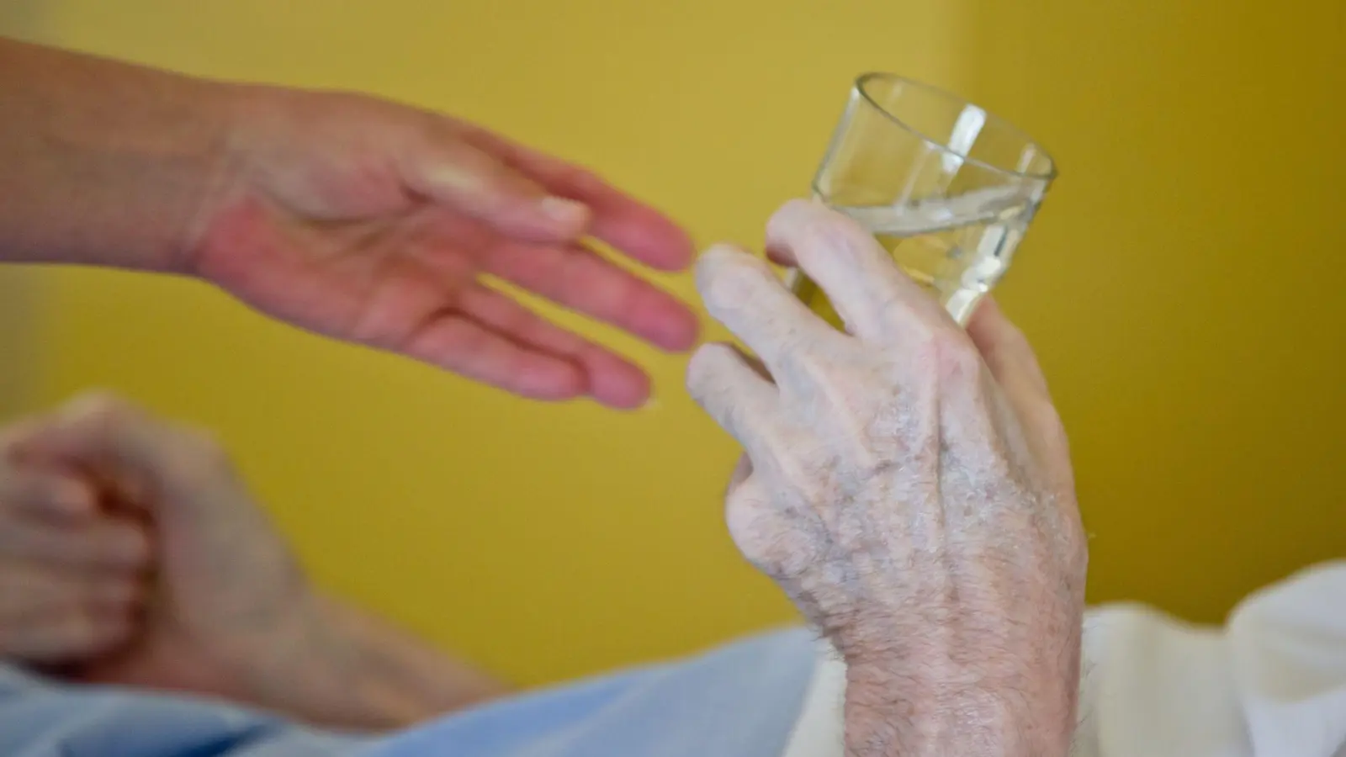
The camera sees the clear glass tumbler @ 932,186 at a depth of 474 mm.
The direct distance between the clear glass tumbler @ 932,186 and the surface at 396,327 works out to 241 mm.
The 3D distance between the surface at 839,484 and the surface at 1237,174 comes to 339 mm.
